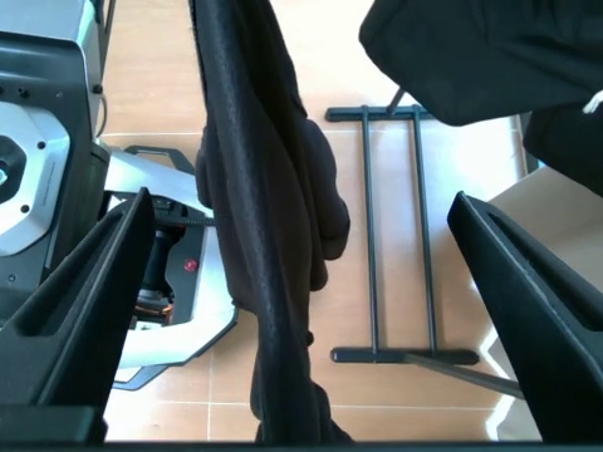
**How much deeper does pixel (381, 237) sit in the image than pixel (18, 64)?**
Relative to the camera, pixel (381, 237) is deeper than pixel (18, 64) by 81.6 centimeters.

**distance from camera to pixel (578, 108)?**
The distance from the camera to pixel (578, 108) is 48.7 centimeters.

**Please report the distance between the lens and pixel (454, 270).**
Along the camera's viewing axis, pixel (454, 270) is 116.7 centimeters out.

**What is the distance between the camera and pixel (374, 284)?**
The distance between the lens and pixel (374, 284) is 116.1 centimeters.

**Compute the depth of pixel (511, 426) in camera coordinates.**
Along the camera's viewing axis, pixel (511, 426) is 102.9 centimeters out.

